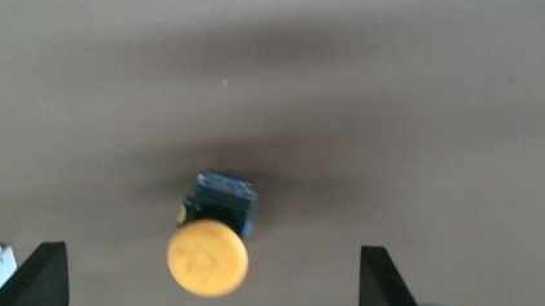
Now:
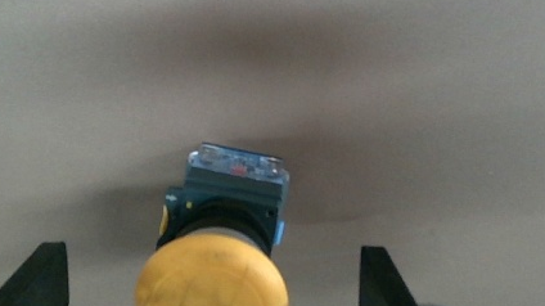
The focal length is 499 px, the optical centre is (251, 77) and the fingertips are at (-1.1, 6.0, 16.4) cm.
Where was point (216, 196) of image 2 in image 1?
[213, 203]
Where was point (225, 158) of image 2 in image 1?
[219, 181]
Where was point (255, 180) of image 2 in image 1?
[236, 196]
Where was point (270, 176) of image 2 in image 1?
[245, 194]
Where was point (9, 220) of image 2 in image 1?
[78, 193]
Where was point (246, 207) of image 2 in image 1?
[229, 211]
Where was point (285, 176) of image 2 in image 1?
[254, 195]
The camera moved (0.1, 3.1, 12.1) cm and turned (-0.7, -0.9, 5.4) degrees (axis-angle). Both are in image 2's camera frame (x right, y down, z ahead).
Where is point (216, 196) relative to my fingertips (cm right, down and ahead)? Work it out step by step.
Match in image 1: (213, 203)
Lens distortion: small
With the camera's turn undone = (213, 203) rotated by (0.7, 0.9, -5.4) degrees = (233, 199)
Shift in x = 233 - 216 = 17 px
Pixels from centre = 233 - 251 = -18 px
Depth = (focal length * move right - pixels from centre * move ahead) / shift = (499 * 0.1 - (-18) * 12.1) / 17 = (49.9 - (-217.8)) / 17 = 267.7 / 17 = 15.7 cm
Right of the camera = (x - centre x) * depth / focal length = (216 - 251) * 15.7 / 499 = -1.1 cm
Down from the camera = (y - centre y) * depth / focal length = (196 - 77) * 15.7 / 499 = 3.7 cm
Offset = (right, down, depth) - fingertips = (-1.1, 3.7, 15.7) - (-1.1, 6.0, 16.4) = (0.0, -2.3, -0.7) cm
Is that point where the fingertips would close? no
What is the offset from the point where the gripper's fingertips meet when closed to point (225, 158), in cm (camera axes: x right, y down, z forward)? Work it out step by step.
Match in image 1: (219, 181)
Lens distortion: small
With the camera's turn undone = (219, 181) rotated by (0.7, 0.9, -5.4) degrees = (237, 177)
Shift in y = 177 - 158 = 19 px
Pixels from centre = 177 - 77 = 100 px
Depth = (focal length * move down - pixels from centre * move ahead) / shift = (499 * 3.1 - 100 * 12.1) / 19 = (1546.9 - 1210) / 19 = 336.9 / 19 = 17.7 cm
Right of the camera = (x - centre x) * depth / focal length = (225 - 251) * 17.7 / 499 = -0.9 cm
Down from the camera = (y - centre y) * depth / focal length = (158 - 77) * 17.7 / 499 = 2.9 cm
Offset = (right, down, depth) - fingertips = (-0.9, 2.9, 17.7) - (-1.1, 6.0, 16.4) = (0.2, -3.1, 1.3) cm
Is that point where the fingertips would close? no
